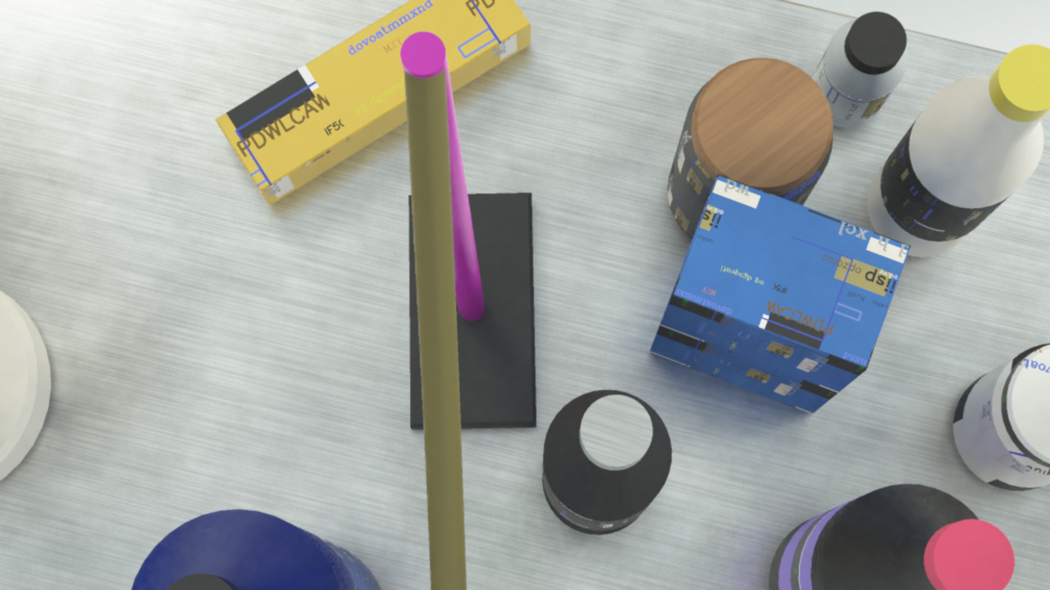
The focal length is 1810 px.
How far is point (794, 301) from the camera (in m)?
0.827
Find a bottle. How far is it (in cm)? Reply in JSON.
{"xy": [604, 460], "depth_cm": 74.9}
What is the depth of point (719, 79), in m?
0.876
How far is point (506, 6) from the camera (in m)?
0.993
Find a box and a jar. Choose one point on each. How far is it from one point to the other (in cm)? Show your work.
Box: at (778, 297), depth ≈ 82.7 cm
Jar: at (751, 136), depth ≈ 87.0 cm
Offset across the image ≈ 7.8 cm
Depth offset = 87.0 - 82.7 = 4.3 cm
Straight-line distance = √(offset across the image² + depth offset²) = √(7.8² + 4.3²) = 8.9 cm
